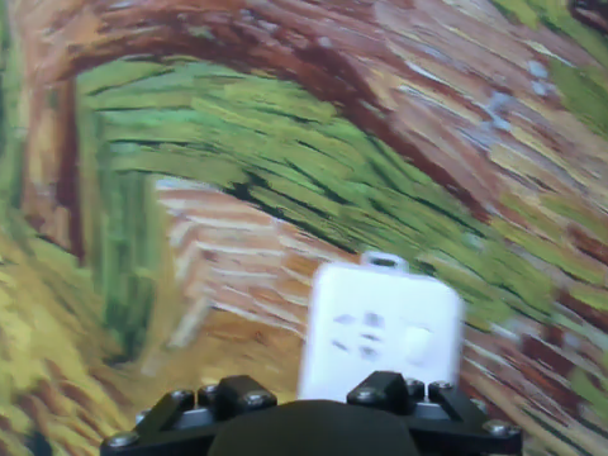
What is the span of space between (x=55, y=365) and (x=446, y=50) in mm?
273

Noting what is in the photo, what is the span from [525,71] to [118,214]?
23.7 centimetres

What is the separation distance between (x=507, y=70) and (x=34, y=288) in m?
0.283

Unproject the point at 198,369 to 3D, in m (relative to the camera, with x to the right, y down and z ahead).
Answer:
(-0.058, 0.077, 0.316)

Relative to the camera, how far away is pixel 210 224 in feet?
1.028

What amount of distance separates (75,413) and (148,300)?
0.237ft

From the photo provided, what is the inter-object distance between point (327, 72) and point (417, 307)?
13.5 cm

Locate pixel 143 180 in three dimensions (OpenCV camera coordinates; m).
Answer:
(-0.087, -0.026, 0.312)

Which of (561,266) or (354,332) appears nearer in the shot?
(354,332)

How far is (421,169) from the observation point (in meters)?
0.315

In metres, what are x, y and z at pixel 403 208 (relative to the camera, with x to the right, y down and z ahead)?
(0.055, -0.011, 0.315)

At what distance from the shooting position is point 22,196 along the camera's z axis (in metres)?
0.311

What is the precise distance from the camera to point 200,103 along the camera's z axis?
31.2 centimetres

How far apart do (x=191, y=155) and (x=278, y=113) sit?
5.2 cm

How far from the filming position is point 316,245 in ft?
1.032

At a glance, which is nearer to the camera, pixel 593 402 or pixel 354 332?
pixel 354 332

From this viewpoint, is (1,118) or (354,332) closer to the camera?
(354,332)

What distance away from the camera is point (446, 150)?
315 mm

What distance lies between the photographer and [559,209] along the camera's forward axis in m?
0.318

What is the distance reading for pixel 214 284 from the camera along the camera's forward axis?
1.031 ft

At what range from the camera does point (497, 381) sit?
321 mm
